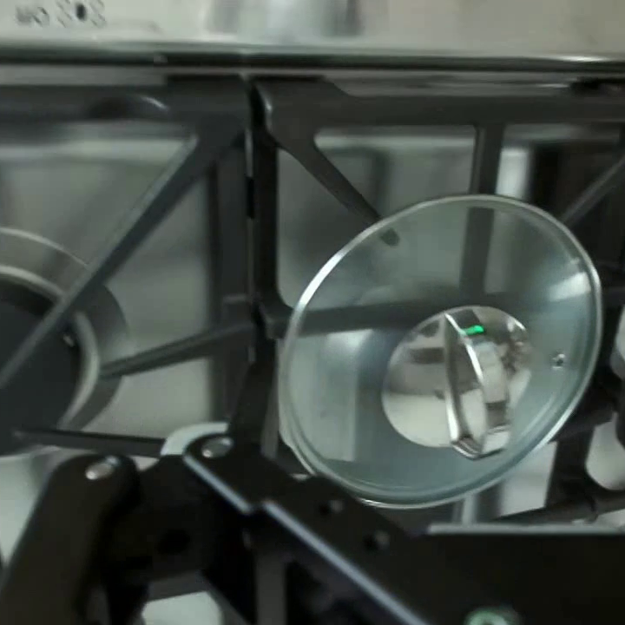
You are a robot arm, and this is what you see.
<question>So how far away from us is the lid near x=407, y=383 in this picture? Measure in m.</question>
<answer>0.318 m or so.</answer>
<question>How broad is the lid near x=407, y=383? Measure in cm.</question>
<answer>About 17.5 cm.</answer>
